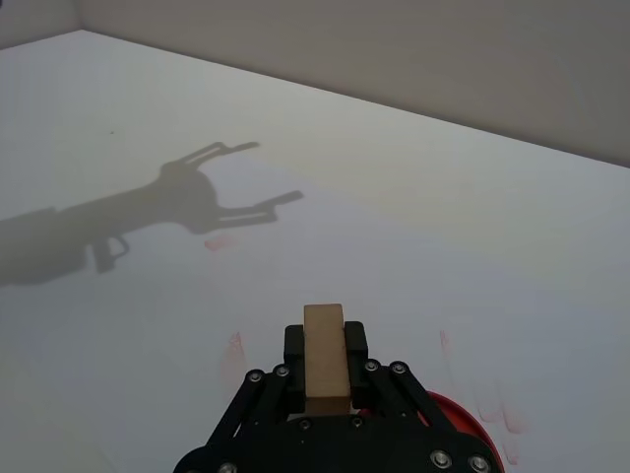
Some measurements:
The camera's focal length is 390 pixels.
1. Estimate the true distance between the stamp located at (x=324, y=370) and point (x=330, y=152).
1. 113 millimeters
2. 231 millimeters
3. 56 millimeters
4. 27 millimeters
2
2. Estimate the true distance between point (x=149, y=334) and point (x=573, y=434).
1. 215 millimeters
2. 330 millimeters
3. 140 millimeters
1
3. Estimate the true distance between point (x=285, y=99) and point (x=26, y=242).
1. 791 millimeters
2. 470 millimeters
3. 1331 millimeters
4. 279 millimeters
4
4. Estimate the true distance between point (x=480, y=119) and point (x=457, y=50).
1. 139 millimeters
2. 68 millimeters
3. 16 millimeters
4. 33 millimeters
2
